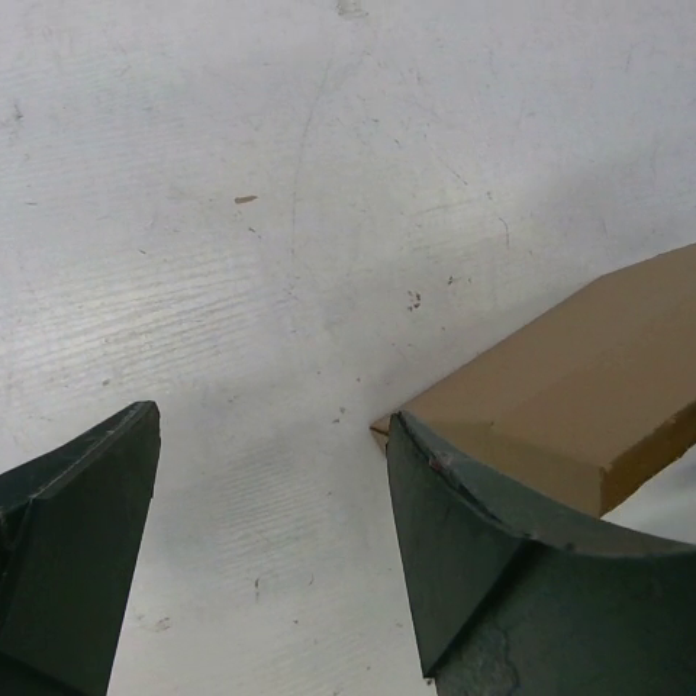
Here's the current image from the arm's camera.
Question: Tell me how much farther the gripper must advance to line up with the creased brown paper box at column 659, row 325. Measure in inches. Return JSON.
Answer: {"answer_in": 2.4}

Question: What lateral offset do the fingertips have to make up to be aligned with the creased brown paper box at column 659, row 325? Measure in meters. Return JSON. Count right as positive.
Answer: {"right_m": 0.140}

